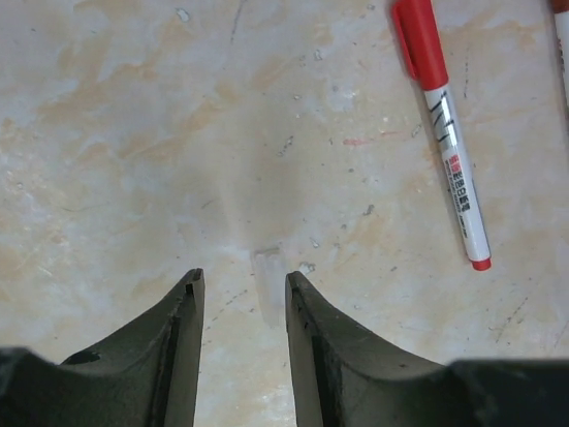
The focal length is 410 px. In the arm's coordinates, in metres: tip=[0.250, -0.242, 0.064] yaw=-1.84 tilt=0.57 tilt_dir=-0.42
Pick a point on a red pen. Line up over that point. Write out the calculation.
Red pen: pixel (411, 11)
Where the gripper would land: (238, 238)
Offset right in the image ≈ 0.071 m
Offset up in the image ≈ 0.097 m
Image right, in the arm's axes = (cos(yaw), sin(yaw)) = (cos(-1.84), sin(-1.84)) = (-0.266, -0.964)
Image up, in the arm's axes = (-sin(yaw), cos(yaw)) = (0.964, -0.266)
Move = offset right × image right + offset up × image up = 0.071 × (-0.266, -0.964) + 0.097 × (0.964, -0.266) = (0.075, -0.094) m
New position = tip + move = (0.250, -0.242) + (0.075, -0.094) = (0.325, -0.336) m
Length of the move = √(0.075² + (-0.094)²) = 0.120 m
Lined up before moving (within 0.02 m)? 0.120 ≥ 0.02, so no
